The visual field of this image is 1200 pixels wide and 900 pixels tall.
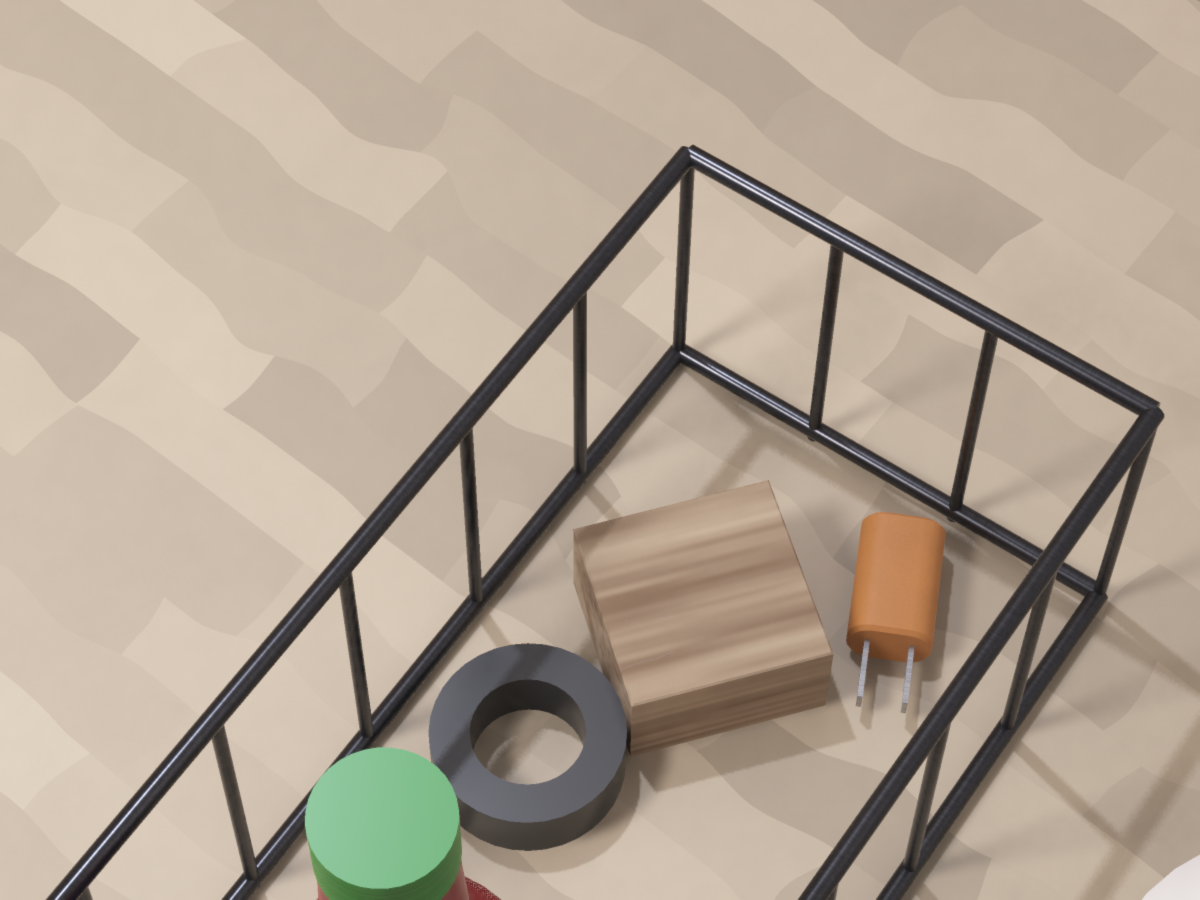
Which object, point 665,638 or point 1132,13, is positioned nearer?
point 665,638

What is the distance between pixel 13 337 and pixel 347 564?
0.681ft

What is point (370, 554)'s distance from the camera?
0.883 meters

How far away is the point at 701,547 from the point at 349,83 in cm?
22.1

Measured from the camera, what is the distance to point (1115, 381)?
0.789m

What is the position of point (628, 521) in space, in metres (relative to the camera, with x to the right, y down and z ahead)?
(0.008, 0.020, 0.851)

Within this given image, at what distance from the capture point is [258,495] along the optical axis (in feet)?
2.930

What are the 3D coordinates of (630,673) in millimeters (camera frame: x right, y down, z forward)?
(8, 61, 826)

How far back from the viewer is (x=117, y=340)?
0.921 meters

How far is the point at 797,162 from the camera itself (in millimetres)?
957

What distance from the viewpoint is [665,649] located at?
2.724 feet

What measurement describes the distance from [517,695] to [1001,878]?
0.143 meters

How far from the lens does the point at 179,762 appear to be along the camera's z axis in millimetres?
732

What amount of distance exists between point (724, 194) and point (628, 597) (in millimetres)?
168

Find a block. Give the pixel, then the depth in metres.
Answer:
(701, 617), 0.835 metres

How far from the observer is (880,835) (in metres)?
0.838

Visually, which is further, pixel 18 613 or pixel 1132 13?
pixel 1132 13

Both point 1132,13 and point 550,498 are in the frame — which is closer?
point 550,498
